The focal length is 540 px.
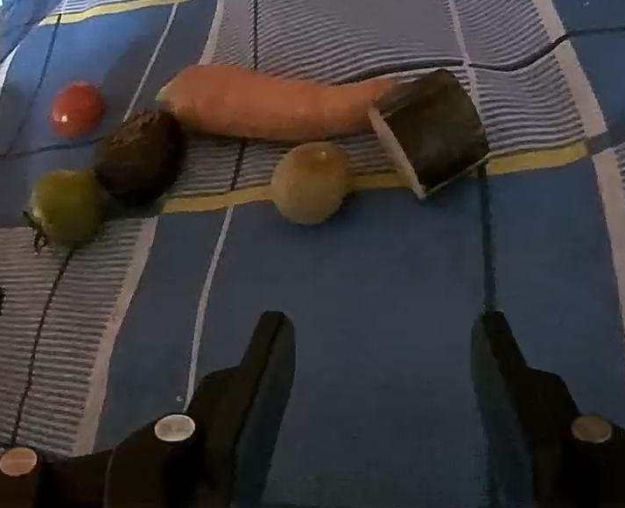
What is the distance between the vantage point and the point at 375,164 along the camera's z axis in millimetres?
186

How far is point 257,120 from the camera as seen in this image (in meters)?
0.20

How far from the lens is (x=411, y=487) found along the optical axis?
12.8cm

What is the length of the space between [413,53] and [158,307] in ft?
0.46

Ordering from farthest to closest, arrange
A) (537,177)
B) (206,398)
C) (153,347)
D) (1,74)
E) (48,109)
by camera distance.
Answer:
1. (1,74)
2. (48,109)
3. (153,347)
4. (537,177)
5. (206,398)

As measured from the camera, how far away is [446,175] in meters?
0.16

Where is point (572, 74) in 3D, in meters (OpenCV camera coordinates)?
(0.091, -0.061, 0.164)

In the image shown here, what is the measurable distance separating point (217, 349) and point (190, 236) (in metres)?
0.05

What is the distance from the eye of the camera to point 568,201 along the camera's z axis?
14.8 centimetres

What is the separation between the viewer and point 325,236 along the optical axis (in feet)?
0.58

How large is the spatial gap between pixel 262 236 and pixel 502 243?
0.08m

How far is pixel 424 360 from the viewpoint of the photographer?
145 mm

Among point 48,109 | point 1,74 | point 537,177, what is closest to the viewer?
point 537,177

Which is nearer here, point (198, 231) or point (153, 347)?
point (153, 347)

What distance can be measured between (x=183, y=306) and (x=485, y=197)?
10.8 centimetres

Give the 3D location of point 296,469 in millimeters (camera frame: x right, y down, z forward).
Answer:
(-6, 60, 141)

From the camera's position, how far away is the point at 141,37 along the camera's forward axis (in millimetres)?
294

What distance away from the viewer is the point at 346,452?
0.14m

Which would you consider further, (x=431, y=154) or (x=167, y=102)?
(x=167, y=102)

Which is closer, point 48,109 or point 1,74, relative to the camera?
point 48,109

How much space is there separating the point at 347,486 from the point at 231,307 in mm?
70

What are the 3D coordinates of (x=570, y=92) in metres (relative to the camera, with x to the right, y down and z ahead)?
(0.088, -0.054, 0.163)

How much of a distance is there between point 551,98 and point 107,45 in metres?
0.26
